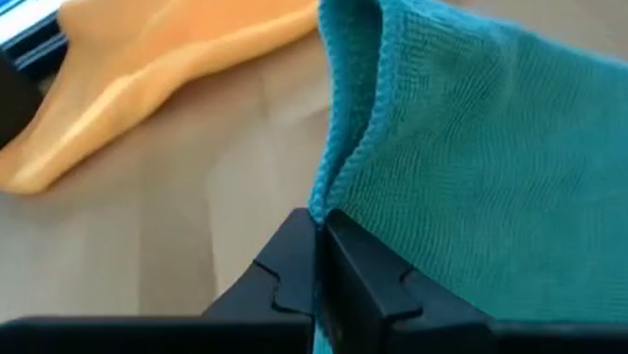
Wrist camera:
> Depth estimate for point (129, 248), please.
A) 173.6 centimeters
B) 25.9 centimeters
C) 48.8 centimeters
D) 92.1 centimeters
B)
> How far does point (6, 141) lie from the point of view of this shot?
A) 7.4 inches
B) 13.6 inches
B)
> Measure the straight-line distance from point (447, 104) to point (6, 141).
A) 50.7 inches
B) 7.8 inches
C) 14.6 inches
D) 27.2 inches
C)
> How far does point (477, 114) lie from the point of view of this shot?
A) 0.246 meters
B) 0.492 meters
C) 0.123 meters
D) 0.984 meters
C)
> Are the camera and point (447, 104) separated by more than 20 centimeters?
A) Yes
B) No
B)
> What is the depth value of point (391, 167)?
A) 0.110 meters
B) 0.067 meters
A)
